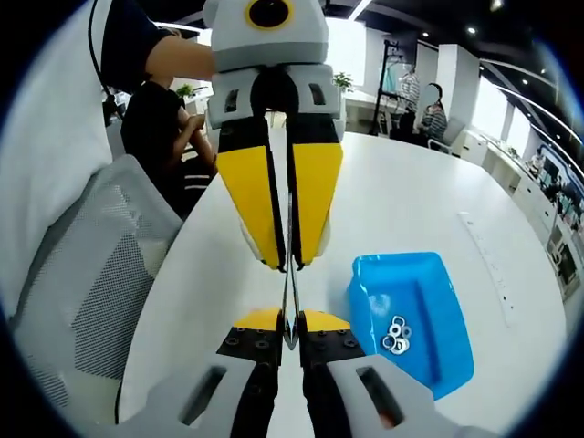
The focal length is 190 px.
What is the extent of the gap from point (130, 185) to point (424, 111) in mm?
2430

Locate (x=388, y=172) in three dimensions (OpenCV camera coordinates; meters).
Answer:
(0.242, -0.127, 0.435)

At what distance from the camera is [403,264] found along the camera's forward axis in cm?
19.7

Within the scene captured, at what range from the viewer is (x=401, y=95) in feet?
4.364

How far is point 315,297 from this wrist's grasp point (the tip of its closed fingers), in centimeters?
9.3

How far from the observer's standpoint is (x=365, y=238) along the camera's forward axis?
278 millimetres

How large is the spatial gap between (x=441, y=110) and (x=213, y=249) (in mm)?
2287

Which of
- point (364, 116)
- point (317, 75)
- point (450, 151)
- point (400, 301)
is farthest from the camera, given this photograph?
point (364, 116)

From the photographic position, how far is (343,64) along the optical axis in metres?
2.854

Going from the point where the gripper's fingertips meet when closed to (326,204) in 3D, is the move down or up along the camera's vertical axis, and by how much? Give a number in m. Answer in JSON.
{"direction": "up", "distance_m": 0.068}

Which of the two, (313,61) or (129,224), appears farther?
(129,224)

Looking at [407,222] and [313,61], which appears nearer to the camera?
[313,61]

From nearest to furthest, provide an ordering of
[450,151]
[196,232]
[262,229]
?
1. [262,229]
2. [196,232]
3. [450,151]

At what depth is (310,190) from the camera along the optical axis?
6.8cm

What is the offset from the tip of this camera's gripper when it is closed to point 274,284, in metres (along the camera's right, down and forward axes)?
(-0.027, 0.012, 0.098)

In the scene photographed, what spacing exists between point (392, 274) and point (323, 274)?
0.088 metres

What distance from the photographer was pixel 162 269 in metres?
0.227

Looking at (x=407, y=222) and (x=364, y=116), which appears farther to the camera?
(x=364, y=116)

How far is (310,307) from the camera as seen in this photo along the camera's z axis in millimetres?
202

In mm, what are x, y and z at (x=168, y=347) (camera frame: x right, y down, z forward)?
(-142, 142, 151)

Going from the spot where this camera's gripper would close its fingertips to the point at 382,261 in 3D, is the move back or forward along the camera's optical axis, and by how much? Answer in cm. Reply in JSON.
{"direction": "forward", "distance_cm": 6.5}

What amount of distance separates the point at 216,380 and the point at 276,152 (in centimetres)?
50.9

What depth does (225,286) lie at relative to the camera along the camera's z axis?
0.218 meters

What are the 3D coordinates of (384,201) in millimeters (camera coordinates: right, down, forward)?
(180, -43, 347)

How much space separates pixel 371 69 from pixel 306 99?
439.7 centimetres

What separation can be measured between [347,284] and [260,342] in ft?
0.578

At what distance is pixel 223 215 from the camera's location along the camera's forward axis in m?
0.311
